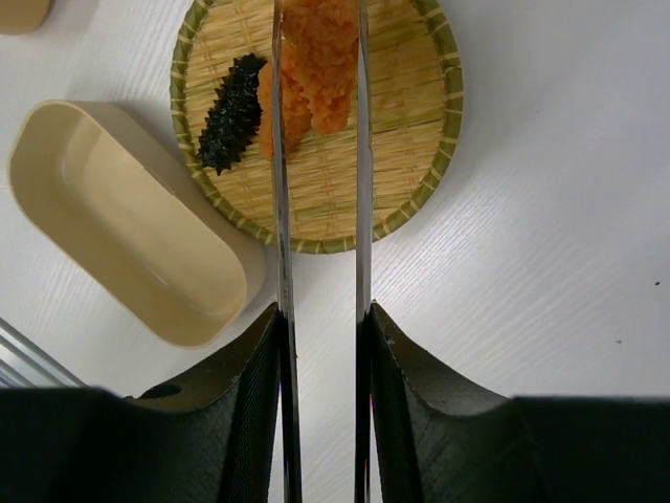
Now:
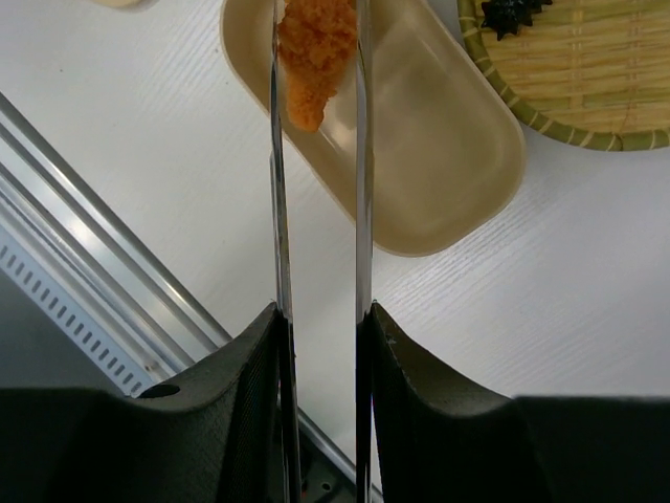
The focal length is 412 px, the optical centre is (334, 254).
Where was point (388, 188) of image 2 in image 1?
[187, 284]
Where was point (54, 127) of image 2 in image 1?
out of view
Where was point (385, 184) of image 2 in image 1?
[185, 282]
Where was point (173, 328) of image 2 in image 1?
hidden
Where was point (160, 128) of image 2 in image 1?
[13, 248]
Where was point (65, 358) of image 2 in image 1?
out of view
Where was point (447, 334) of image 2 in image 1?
hidden
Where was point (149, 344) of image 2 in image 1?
hidden
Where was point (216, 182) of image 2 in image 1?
[65, 287]
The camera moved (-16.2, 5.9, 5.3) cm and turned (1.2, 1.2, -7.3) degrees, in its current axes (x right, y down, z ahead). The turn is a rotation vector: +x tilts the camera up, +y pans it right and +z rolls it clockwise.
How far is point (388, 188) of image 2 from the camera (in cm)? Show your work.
In image 1: (187, 284)
Lens distortion: small
Without the rotation = (187, 284) rotated by (-1.2, -1.2, 7.3) degrees = (174, 273)
Disparity in x = 174 - 388 = -214 px
Pixels from centre = 174 - 334 = -160 px
Depth = (focal length × move right - pixels from centre × move ahead) / disparity = (412 × (-16.2) - (-160) × 5.3) / (-214) = (-6674.4 - (-848)) / (-214) = -5826.4 / (-214) = 27.2 cm
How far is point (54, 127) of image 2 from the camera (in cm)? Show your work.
In image 1: out of view, so can't triangulate
Depth by eye ≈ 32.6 cm
